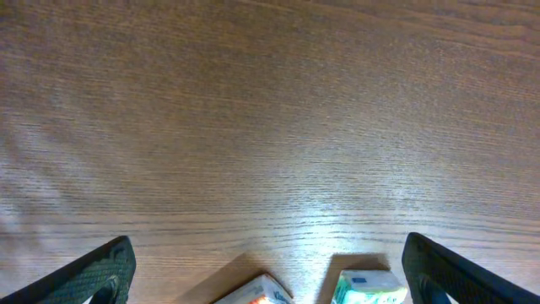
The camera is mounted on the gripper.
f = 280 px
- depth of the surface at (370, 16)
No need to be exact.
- 16 cm from the camera.
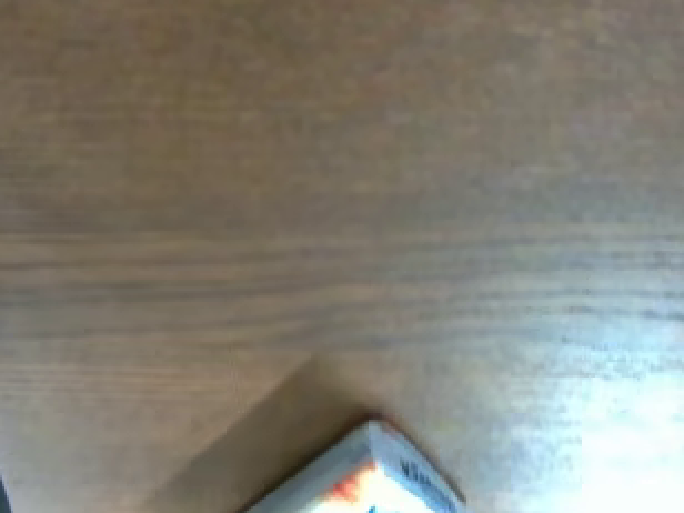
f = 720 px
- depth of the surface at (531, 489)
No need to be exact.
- 23 cm from the camera.
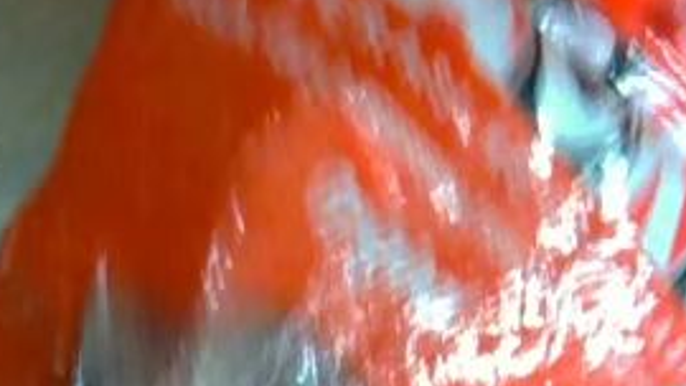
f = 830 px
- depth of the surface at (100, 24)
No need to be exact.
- 14 cm from the camera.
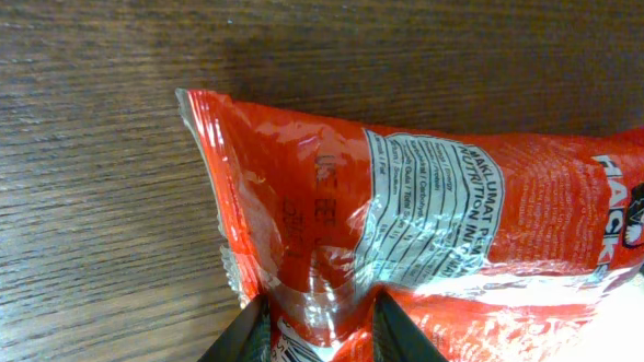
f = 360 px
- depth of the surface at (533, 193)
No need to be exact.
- 8 cm from the camera.
